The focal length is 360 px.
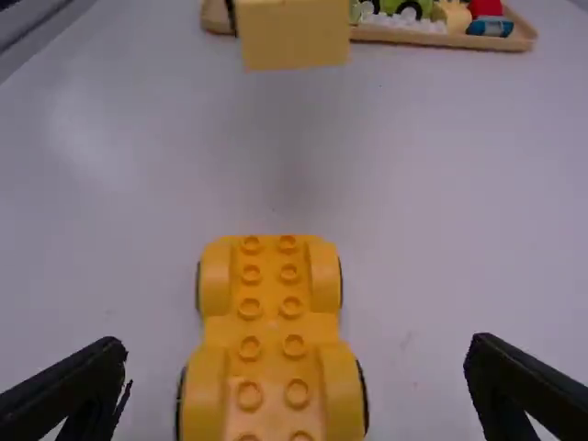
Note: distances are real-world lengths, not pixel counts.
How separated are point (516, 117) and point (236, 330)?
0.289 m

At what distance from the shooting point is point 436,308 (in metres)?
0.167

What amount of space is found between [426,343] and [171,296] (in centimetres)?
11.6

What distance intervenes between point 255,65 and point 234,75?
0.234 m

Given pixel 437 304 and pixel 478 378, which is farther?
pixel 437 304

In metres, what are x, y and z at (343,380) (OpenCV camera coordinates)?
(0.015, 0.050, 0.114)

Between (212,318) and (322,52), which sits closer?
(322,52)

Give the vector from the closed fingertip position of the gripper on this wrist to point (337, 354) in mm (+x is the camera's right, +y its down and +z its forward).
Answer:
(14, 10, 29)

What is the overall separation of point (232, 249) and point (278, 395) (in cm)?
6.2

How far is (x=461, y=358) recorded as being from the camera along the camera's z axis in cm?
15.1

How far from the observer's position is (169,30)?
0.387m

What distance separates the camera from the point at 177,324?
0.156 m

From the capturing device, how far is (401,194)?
22.0 cm

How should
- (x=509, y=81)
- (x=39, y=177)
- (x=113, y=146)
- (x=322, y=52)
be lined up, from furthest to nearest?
(x=509, y=81), (x=113, y=146), (x=39, y=177), (x=322, y=52)

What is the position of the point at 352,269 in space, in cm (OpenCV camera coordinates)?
(2.8, 2.2, 18.0)

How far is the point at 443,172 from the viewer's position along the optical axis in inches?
9.34

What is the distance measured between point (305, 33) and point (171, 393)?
13.3 centimetres

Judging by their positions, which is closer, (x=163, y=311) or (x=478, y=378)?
(x=478, y=378)

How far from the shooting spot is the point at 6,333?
15.0cm

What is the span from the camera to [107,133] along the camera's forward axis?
0.251 meters

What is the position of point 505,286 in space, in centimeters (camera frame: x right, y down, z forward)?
(10.4, 3.0, 17.7)

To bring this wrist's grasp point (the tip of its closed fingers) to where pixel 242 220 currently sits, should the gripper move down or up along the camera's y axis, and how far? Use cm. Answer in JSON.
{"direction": "up", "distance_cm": 3.7}

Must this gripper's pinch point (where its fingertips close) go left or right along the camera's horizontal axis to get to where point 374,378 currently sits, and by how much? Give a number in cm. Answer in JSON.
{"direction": "right", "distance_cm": 3.1}

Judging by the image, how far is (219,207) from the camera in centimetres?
20.6

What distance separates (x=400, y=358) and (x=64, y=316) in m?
0.145

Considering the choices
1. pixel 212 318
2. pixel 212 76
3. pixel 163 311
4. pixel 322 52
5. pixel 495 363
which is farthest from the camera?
pixel 212 76

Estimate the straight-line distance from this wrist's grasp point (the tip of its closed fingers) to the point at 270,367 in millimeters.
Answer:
34
